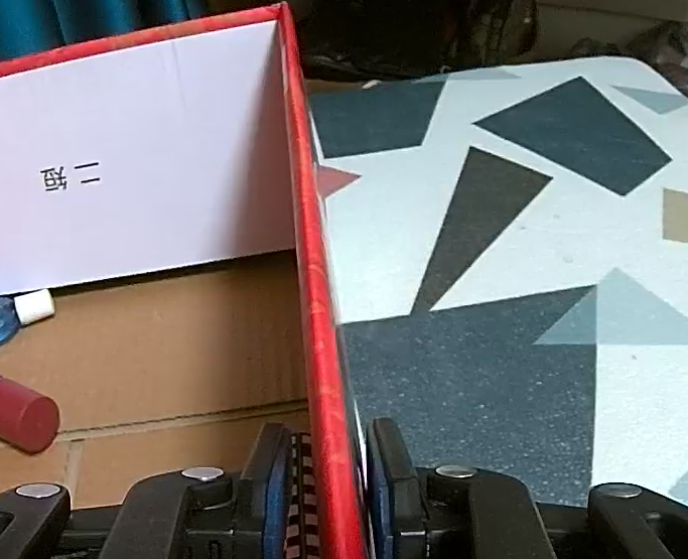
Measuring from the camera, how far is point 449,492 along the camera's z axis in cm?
9.5

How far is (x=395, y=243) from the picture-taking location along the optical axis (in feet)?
1.270

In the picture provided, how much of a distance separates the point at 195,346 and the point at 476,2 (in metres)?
0.772

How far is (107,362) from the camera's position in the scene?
1.067 feet

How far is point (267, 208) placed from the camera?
351 millimetres

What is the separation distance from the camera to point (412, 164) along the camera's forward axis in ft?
1.481

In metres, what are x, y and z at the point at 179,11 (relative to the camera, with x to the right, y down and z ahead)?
(-0.165, -0.268, 0.711)

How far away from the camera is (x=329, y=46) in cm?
92.2

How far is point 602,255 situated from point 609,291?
0.096 ft

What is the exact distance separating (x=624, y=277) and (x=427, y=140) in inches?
7.00

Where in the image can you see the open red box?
(314, 263)

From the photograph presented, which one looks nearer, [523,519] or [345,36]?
[523,519]

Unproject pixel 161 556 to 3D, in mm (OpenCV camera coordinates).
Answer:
(-18, 28, 72)

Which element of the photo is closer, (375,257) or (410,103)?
(375,257)

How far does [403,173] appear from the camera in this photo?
44.4cm

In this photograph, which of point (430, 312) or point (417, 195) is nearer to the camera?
point (430, 312)

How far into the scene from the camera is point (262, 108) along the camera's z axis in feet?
1.085

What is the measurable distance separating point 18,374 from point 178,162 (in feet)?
0.406
